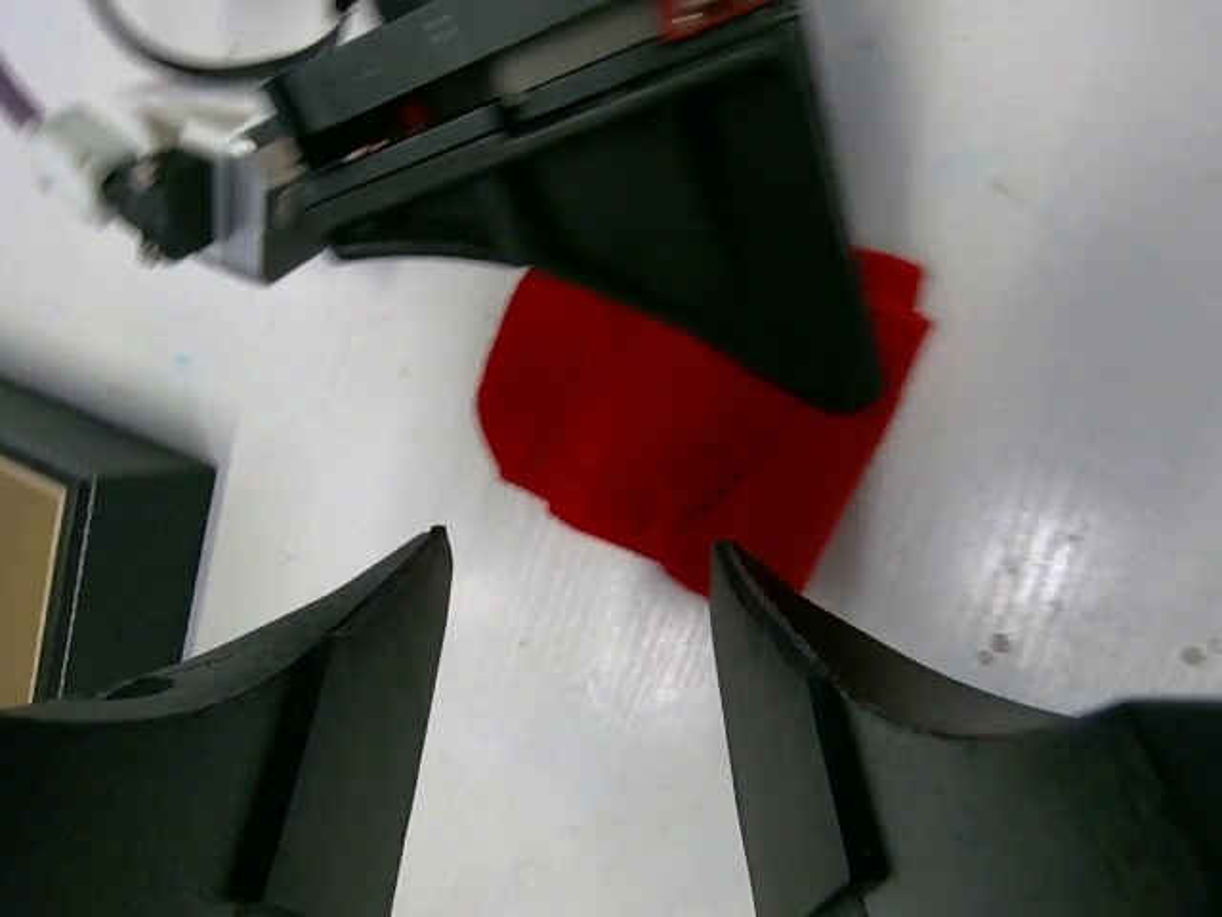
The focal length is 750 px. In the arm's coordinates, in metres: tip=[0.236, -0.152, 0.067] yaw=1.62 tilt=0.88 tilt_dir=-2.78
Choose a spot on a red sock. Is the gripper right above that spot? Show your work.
Red sock: at (663, 449)
Where the gripper would land: (662, 518)
Offset right in the image ≈ 0.000 m
Offset up in the image ≈ 0.019 m
Image right, in the arm's axes = (cos(yaw), sin(yaw)) = (cos(1.62), sin(1.62)) = (-0.049, 0.999)
Image up, in the arm's axes = (-sin(yaw), cos(yaw)) = (-0.999, -0.049)
Move = offset right × image right + offset up × image up = 0.000 × (-0.049, 0.999) + 0.019 × (-0.999, -0.049) = (-0.019, -0.001) m
Target = tip + move = (0.236, -0.152) + (-0.019, -0.001) = (0.217, -0.153) m
Length of the move = √((-0.019)² + (-0.001)²) = 0.019 m
Lined up (within 0.02 m)? 0.019 < 0.02, so yes
